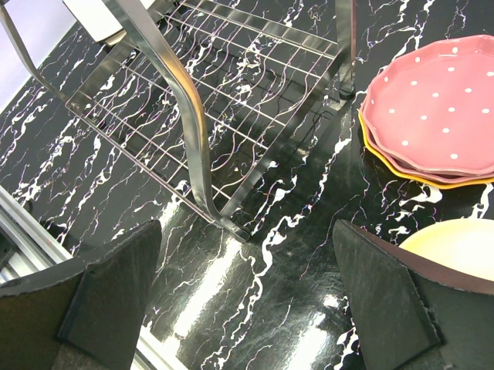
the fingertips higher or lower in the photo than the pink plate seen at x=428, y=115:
lower
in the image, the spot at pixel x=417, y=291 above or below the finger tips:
below
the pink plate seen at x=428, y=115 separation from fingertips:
0.314 metres
